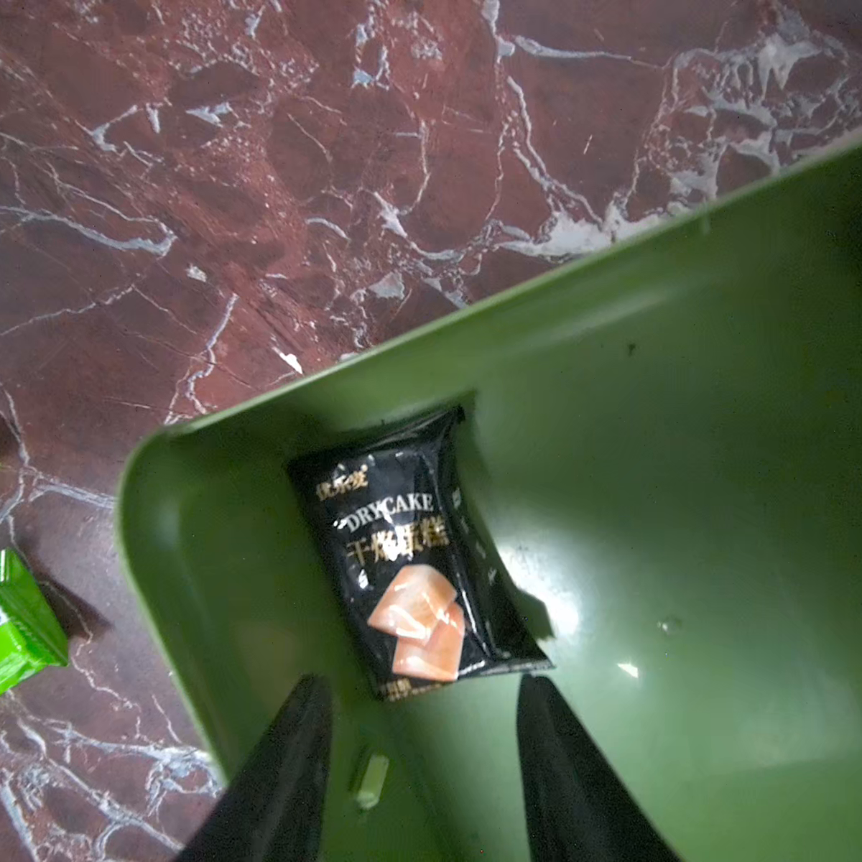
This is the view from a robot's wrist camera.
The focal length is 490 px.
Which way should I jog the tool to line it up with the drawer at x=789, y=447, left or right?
The answer is right.
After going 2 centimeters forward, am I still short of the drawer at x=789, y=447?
Yep
